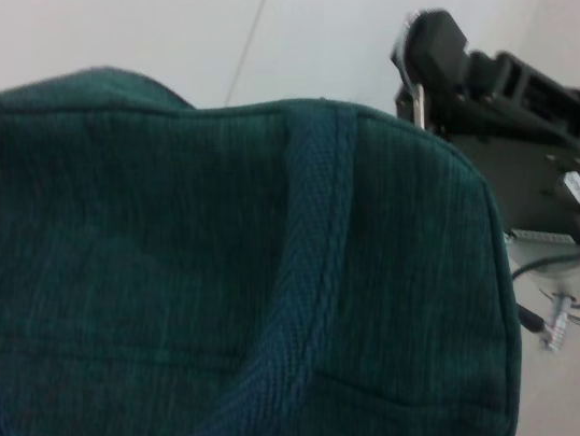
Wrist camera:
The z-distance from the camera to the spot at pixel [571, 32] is 134.9 cm.
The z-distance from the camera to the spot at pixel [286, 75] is 69.7 cm.
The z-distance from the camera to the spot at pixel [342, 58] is 77.9 cm.
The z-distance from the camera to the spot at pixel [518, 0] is 123.3 cm.
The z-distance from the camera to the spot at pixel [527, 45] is 136.9 cm.
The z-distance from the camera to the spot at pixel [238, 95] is 64.1 cm.
